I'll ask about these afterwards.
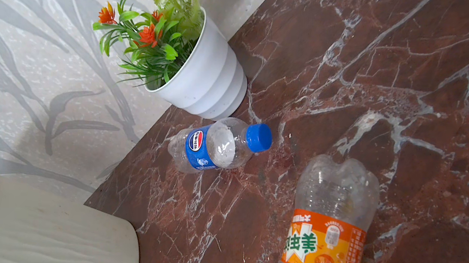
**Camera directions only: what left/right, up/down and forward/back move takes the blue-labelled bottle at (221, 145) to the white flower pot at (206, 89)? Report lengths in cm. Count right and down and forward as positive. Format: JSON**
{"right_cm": -2, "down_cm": -7, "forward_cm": 3}

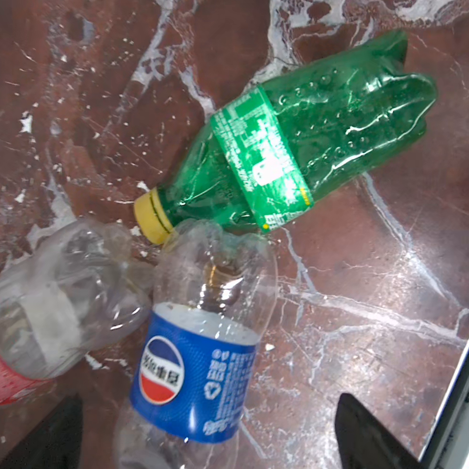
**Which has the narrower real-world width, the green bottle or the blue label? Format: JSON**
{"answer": "blue label"}

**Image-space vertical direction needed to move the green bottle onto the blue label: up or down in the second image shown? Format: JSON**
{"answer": "down"}

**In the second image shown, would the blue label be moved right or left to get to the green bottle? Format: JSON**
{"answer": "right"}

